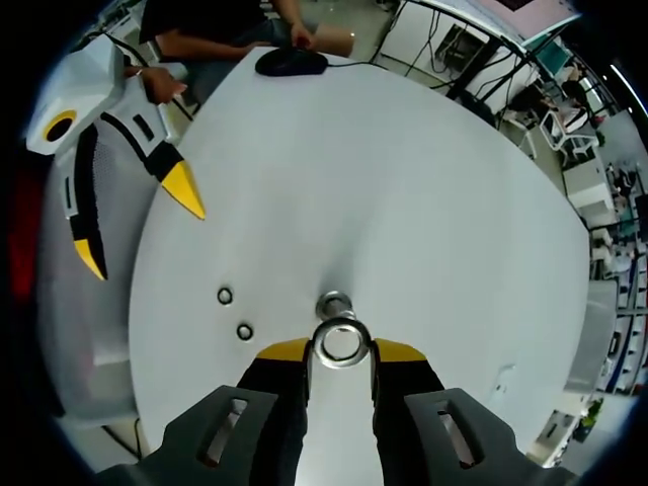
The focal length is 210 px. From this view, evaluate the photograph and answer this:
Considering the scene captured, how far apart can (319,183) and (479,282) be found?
245 mm

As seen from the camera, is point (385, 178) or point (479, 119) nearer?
point (385, 178)

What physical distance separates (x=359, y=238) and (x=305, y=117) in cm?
16.7

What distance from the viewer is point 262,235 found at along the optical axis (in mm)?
213

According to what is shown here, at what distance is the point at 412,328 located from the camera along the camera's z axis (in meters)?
0.222

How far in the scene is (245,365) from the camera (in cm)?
19.3

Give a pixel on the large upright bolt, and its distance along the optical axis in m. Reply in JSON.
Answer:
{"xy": [334, 305], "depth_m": 0.188}

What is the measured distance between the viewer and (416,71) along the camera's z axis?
123.3 centimetres

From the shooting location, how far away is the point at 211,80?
1.466ft

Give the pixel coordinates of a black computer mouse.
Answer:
(291, 62)

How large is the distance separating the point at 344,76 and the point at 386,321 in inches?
13.68

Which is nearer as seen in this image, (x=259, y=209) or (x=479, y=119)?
(x=259, y=209)

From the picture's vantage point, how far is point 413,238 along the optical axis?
0.234m

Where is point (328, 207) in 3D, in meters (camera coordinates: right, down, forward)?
(-0.004, -0.042, 0.225)

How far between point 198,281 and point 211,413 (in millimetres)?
188

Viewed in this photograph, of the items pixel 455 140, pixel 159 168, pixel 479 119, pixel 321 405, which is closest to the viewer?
pixel 159 168

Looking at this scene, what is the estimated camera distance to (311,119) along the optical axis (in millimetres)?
237

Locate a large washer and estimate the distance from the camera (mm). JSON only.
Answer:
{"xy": [338, 341], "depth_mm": 210}

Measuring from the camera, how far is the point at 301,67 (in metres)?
0.232

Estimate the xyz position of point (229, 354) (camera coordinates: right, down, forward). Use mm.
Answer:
(-111, 117, 192)
